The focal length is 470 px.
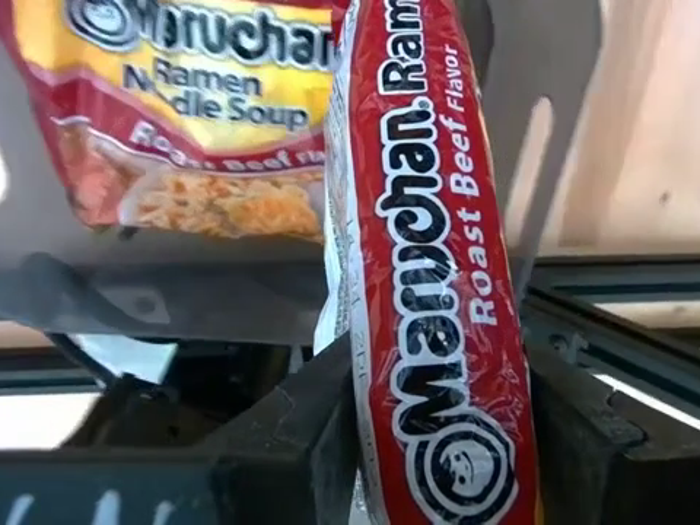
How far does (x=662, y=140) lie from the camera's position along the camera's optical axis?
0.716 feet

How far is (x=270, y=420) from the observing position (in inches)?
2.49

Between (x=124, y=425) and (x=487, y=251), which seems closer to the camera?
(x=487, y=251)

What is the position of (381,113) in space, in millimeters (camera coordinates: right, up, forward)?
(6, 28, 87)

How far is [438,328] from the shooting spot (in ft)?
0.236

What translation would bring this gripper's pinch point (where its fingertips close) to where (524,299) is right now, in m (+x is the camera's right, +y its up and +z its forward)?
(0.068, 0.001, 0.124)

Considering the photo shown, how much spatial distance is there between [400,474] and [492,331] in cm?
2.5

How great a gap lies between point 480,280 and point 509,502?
0.033 metres

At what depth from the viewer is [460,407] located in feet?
0.223

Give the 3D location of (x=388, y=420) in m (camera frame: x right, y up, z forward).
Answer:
(0.006, -0.024, 0.070)

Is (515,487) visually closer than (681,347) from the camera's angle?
Yes

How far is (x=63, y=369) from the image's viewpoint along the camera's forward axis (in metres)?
0.276

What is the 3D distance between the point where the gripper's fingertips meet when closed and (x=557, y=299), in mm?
142

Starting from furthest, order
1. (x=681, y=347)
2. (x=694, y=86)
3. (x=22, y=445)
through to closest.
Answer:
1. (x=22, y=445)
2. (x=694, y=86)
3. (x=681, y=347)

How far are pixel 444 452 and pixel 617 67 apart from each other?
8.18 inches

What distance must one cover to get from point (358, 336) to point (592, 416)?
3.7cm

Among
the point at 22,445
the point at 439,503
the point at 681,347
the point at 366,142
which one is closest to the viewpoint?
the point at 439,503

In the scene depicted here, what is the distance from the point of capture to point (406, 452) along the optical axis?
68 mm

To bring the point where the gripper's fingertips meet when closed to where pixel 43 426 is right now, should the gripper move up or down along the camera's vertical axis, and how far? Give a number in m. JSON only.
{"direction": "down", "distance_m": 0.083}

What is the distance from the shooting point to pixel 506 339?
72 millimetres

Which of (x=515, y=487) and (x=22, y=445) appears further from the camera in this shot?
(x=22, y=445)

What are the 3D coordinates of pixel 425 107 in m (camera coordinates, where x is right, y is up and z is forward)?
(0.014, 0.029, 0.086)

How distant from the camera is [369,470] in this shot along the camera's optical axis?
7.1 cm

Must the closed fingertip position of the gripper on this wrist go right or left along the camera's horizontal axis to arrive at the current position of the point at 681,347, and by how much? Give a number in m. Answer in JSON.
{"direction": "right", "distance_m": 0.119}

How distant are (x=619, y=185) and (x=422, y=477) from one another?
8.68 inches

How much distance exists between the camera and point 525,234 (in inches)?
9.71

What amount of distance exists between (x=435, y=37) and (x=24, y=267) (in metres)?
0.169
